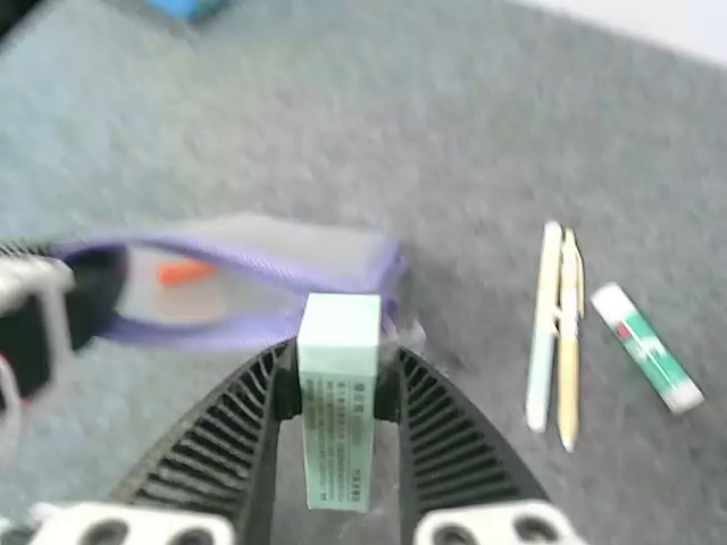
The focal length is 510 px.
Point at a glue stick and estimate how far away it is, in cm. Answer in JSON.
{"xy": [648, 346], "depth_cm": 31.5}
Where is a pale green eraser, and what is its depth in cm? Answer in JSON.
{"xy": [337, 397], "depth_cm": 12.4}
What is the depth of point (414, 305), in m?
0.365
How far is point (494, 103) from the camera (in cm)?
42.8
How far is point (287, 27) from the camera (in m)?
0.505
